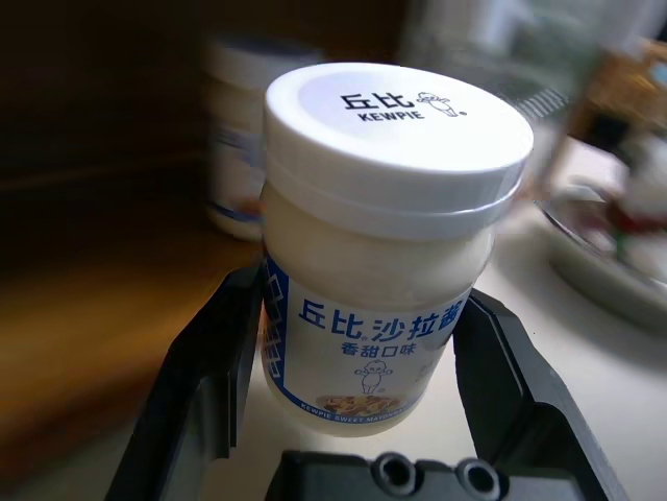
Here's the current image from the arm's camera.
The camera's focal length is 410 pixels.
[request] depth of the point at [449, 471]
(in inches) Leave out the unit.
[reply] 2.4
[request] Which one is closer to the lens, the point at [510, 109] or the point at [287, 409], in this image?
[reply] point at [510, 109]
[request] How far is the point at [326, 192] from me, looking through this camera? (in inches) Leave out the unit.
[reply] 2.7
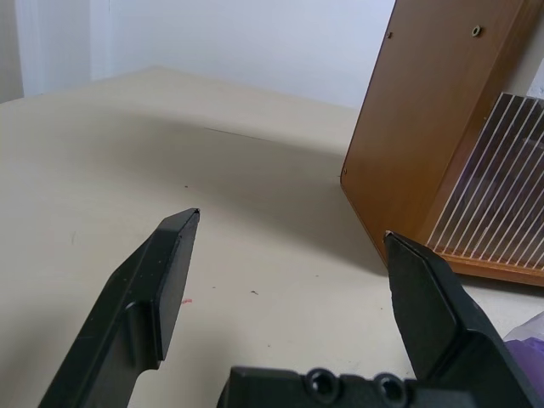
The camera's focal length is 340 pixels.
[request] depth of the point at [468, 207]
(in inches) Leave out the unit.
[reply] 7.9
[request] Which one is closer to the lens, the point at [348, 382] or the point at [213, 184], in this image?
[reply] point at [348, 382]
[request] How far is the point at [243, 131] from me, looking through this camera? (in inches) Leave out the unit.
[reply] 16.9
